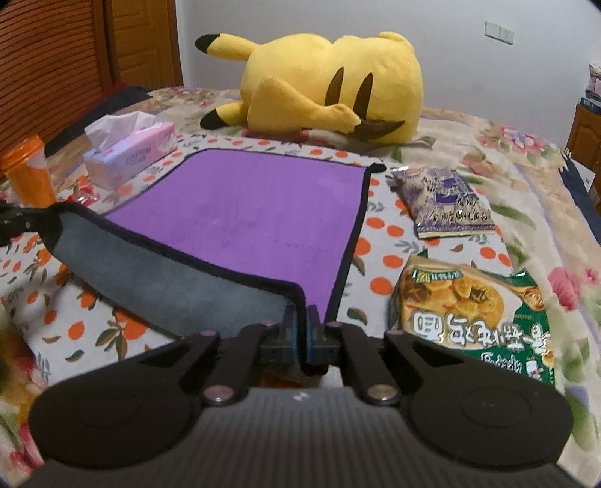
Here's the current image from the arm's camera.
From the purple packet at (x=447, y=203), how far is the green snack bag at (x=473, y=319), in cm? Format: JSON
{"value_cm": 18}
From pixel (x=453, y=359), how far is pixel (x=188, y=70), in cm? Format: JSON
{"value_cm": 221}
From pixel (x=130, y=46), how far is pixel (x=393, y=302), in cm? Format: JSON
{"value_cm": 191}
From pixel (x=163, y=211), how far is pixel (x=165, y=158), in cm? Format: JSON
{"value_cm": 19}
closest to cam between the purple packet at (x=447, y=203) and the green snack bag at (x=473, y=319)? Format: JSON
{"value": "green snack bag"}
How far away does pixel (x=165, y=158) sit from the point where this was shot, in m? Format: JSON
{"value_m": 0.45}
